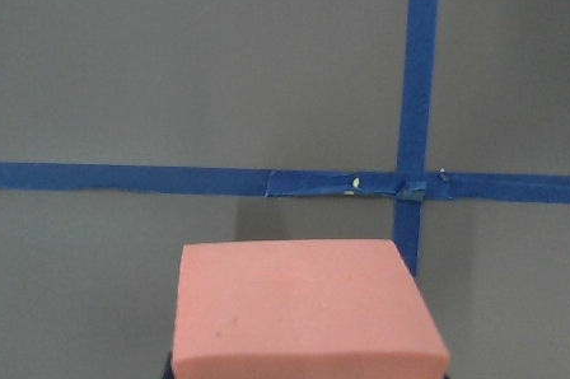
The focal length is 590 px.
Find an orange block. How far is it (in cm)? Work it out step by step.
Pixel: (309, 351)
Edge pixels: (173, 356), (448, 356)
Apparent size = 448 - 173 = 275 px
Real size ≈ 6.6 cm
Distance = focal length × real size / apparent size = 590 × 6.6 / 275 = 14.2 cm
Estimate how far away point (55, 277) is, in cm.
21.9
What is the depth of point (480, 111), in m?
0.208
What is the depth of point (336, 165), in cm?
21.2
